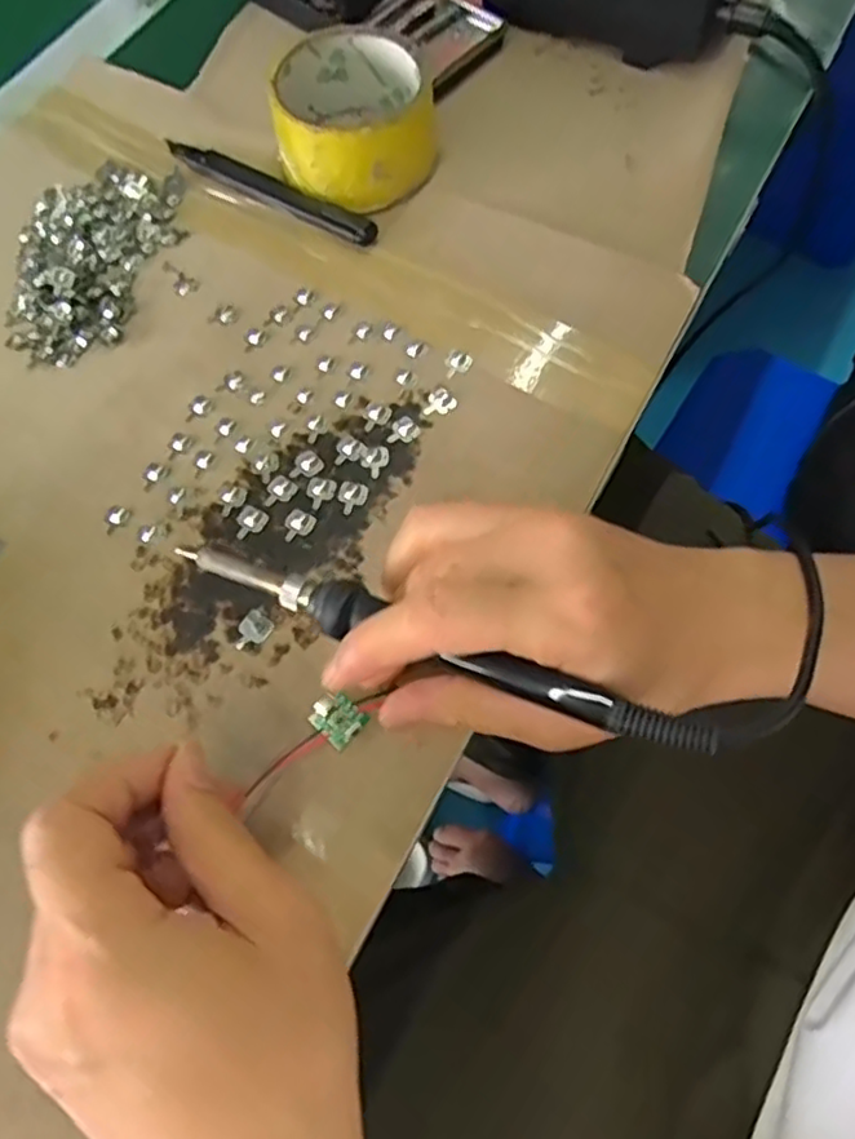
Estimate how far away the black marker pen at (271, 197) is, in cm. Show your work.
Edges: (167, 145), (376, 237)
Actual span across the line of sight ≈ 12.4 cm
Apparent span = √((376 − 167)² + (237 − 145)²) = 228 px
Focal length ≈ 770 px
Distance from the camera = focal length × actual span / apparent span = 770 × 12.4 / 228 = 41.9 cm
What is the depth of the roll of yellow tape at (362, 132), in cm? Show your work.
Edges: (352, 26), (353, 212)
Actual span across the line of sight ≈ 9.9 cm
Apparent span = √((353 − 352)² + (212 − 26)²) = 186 px
Distance from the camera = focal length × actual span / apparent span = 770 × 9.9 / 186 = 41.0 cm
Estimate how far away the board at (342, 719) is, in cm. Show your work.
Edges: (317, 700), (356, 736)
Actual span across the line of sight ≈ 2.1 cm
Apparent span = √((356 − 317)² + (736 − 700)²) = 53 px
Distance from the camera = focal length × actual span / apparent span = 770 × 2.1 / 53 = 30.5 cm
